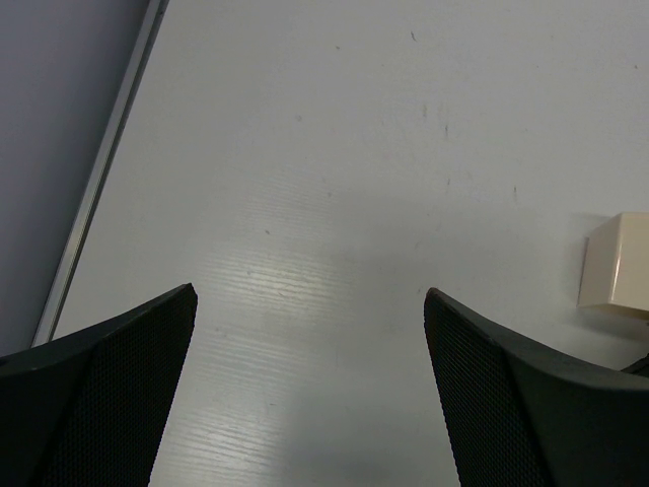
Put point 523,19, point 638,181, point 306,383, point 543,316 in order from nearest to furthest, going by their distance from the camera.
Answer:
point 306,383 → point 543,316 → point 638,181 → point 523,19

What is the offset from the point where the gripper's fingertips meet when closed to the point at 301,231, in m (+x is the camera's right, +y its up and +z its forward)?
(-0.013, 0.030, 0.203)

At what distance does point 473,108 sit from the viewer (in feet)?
1.283

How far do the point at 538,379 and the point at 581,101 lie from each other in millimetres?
435

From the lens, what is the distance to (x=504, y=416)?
0.080 m

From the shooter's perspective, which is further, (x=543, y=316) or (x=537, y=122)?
(x=537, y=122)

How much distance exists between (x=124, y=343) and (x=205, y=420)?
0.246 m

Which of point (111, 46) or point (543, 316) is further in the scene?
point (111, 46)

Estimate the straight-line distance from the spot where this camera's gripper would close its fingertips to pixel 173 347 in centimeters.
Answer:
5.0

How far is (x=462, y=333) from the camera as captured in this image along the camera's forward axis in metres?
0.104

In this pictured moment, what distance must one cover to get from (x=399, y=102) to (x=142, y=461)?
1.200 ft

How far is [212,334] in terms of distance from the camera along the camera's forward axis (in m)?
0.328

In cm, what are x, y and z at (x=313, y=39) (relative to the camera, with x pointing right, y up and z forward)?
(-0.9, 21.1, 40.1)

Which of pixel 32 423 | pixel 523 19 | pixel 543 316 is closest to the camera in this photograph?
pixel 32 423

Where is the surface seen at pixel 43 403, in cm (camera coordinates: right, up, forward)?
(-5.0, -2.8, 7.0)

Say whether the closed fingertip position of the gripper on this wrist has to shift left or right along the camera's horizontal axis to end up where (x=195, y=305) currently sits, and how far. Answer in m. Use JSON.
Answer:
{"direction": "left", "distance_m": 0.043}

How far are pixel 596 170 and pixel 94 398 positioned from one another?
44.5 centimetres

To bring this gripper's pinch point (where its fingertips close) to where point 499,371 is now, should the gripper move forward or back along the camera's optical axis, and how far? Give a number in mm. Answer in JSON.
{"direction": "back", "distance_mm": 66}

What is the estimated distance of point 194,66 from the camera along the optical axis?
387 mm

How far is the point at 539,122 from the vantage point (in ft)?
1.283

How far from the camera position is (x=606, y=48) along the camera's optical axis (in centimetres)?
41.6

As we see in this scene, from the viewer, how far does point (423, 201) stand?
1.198 ft

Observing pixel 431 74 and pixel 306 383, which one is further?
pixel 431 74

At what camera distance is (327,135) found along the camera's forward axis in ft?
1.234

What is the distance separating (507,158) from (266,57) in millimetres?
257

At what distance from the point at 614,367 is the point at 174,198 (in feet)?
1.346

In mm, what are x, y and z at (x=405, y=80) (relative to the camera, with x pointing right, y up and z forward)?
(82, 165, 395)
